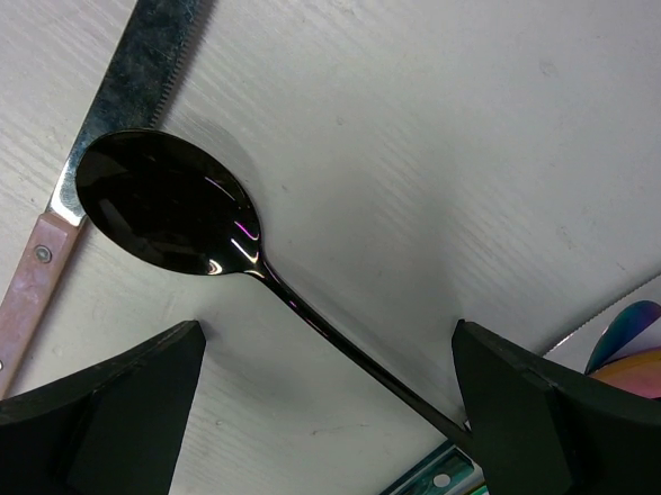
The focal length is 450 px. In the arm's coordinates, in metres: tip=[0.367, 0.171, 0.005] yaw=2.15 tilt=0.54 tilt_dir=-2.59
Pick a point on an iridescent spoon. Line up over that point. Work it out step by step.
Iridescent spoon: pixel (640, 314)
Spot straight below the gripper: (325, 330)
Error right in the image ≈ 0.105 m
Error up in the image ≈ 0.005 m
Image right, in the arm's axes = (cos(yaw), sin(yaw)) = (cos(2.15), sin(2.15)) = (-0.547, 0.837)
Image up, in the arm's axes = (-sin(yaw), cos(yaw)) = (-0.837, -0.547)
Move = error right × image right + error up × image up = 0.105 × (-0.547, 0.837) + 0.005 × (-0.837, -0.547) = (-0.062, 0.085) m
Goal = tip + move = (0.367, 0.171) + (-0.062, 0.085) = (0.305, 0.256) m
Length of the move = √((-0.062)² + 0.085²) = 0.105 m
Lined up already (within 0.02 m)? 0.105 ≥ 0.02, so no
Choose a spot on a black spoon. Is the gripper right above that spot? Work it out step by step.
Black spoon: pixel (152, 190)
Spot straight below the gripper: (325, 330)
Error right in the image ≈ -0.045 m
Error up in the image ≈ 0.050 m
Image right, in the arm's axes = (cos(yaw), sin(yaw)) = (cos(2.15), sin(2.15)) = (-0.547, 0.837)
Image up, in the arm's axes = (-sin(yaw), cos(yaw)) = (-0.837, -0.547)
Move = error right × image right + error up × image up = -0.045 × (-0.547, 0.837) + 0.050 × (-0.837, -0.547) = (-0.017, -0.065) m
Goal = tip + move = (0.367, 0.171) + (-0.017, -0.065) = (0.350, 0.106) m
Length of the move = √((-0.017)² + (-0.065)²) = 0.067 m
Lined up (within 0.02 m)? 0.067 ≥ 0.02, so no
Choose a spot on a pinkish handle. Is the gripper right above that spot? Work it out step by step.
Pinkish handle: pixel (52, 241)
Spot straight below the gripper: (325, 330)
Error right in the image ≈ -0.083 m
Error up in the image ≈ 0.033 m
Image right, in the arm's axes = (cos(yaw), sin(yaw)) = (cos(2.15), sin(2.15)) = (-0.547, 0.837)
Image up, in the arm's axes = (-sin(yaw), cos(yaw)) = (-0.837, -0.547)
Move = error right × image right + error up × image up = -0.083 × (-0.547, 0.837) + 0.033 × (-0.837, -0.547) = (0.018, -0.088) m
Goal = tip + move = (0.367, 0.171) + (0.018, -0.088) = (0.385, 0.083) m
Length of the move = √(0.018² + (-0.088)²) = 0.090 m
Lined up (within 0.02 m)? 0.090 ≥ 0.02, so no
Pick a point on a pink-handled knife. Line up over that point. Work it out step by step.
Pink-handled knife: pixel (140, 79)
Spot straight below the gripper: (325, 330)
Error right in the image ≈ -0.050 m
Error up in the image ≈ 0.079 m
Image right, in the arm's axes = (cos(yaw), sin(yaw)) = (cos(2.15), sin(2.15)) = (-0.547, 0.837)
Image up, in the arm's axes = (-sin(yaw), cos(yaw)) = (-0.837, -0.547)
Move = error right × image right + error up × image up = -0.050 × (-0.547, 0.837) + 0.079 × (-0.837, -0.547) = (-0.039, -0.085) m
Goal = tip + move = (0.367, 0.171) + (-0.039, -0.085) = (0.328, 0.086) m
Length of the move = √((-0.039)² + (-0.085)²) = 0.094 m
Lined up already (within 0.02 m)? 0.094 ≥ 0.02, so no
